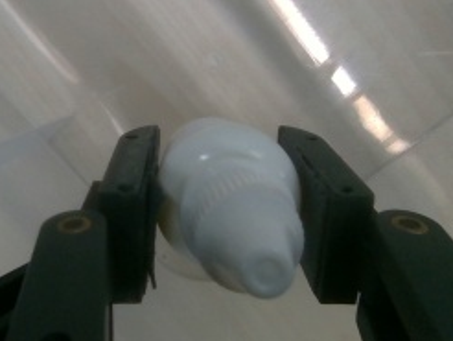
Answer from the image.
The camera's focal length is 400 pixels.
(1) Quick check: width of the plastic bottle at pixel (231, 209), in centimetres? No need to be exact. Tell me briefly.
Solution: The plastic bottle at pixel (231, 209) measures 3 centimetres across.
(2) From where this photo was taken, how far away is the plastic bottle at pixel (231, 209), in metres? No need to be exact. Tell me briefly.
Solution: From the viewpoint of this photo, the plastic bottle at pixel (231, 209) is 0.07 metres away.
